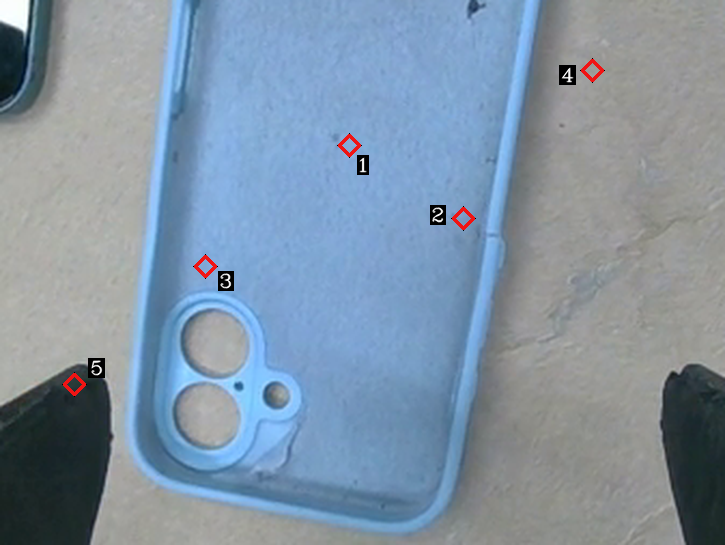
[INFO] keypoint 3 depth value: 21 cm
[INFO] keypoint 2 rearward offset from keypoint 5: 7 cm
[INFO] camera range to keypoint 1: 21 cm
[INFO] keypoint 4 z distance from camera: 20 cm
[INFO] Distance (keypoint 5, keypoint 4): 12 cm
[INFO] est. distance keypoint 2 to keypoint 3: 6 cm
